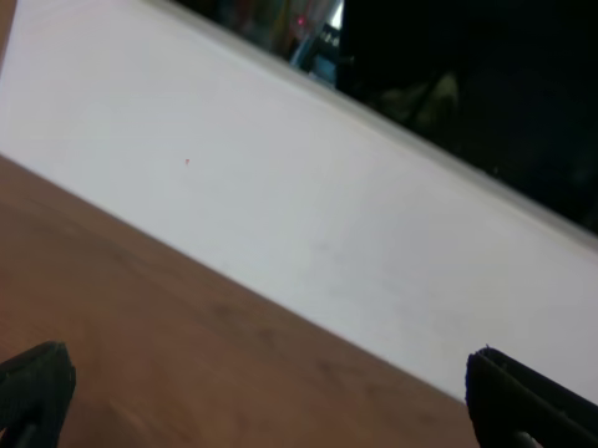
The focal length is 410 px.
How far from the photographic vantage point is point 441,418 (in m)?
0.718

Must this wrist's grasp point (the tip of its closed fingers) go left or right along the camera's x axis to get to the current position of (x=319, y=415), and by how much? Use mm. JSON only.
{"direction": "right", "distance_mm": 36}

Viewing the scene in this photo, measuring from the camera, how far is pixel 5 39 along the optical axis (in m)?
0.640

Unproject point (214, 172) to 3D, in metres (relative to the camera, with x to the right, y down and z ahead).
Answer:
(-0.144, -0.088, 0.683)

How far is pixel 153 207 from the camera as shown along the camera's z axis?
0.718 m

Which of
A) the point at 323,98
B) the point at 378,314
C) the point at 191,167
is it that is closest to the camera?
the point at 323,98

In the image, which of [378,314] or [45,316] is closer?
[45,316]

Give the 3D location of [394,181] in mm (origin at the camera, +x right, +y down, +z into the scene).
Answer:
(152, -69, 663)

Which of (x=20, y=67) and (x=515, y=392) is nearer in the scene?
(x=515, y=392)

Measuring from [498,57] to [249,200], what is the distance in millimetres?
882

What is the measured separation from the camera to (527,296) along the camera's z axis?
0.719 meters

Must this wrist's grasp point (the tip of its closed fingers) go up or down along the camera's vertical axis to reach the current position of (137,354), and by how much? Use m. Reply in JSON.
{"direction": "down", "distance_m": 0.135}

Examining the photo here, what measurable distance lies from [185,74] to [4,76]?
1.065 ft

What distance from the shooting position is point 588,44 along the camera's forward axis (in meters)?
1.119

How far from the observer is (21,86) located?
0.658 metres

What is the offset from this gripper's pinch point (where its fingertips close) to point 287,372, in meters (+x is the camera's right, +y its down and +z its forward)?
(-0.012, 0.195, 0.527)

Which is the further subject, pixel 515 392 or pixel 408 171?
pixel 408 171

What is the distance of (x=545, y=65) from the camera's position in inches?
44.95

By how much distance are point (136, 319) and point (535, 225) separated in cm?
63.2

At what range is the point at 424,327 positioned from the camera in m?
0.759

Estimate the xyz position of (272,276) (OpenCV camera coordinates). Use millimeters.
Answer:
(-51, 98, 748)

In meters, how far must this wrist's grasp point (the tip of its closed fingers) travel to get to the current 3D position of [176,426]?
0.434

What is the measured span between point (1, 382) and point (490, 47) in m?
1.321

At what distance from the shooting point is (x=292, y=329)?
719 mm

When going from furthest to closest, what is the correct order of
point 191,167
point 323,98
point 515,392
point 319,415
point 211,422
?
point 191,167
point 323,98
point 319,415
point 211,422
point 515,392

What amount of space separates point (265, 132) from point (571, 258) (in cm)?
53.9

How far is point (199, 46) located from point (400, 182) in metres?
0.379
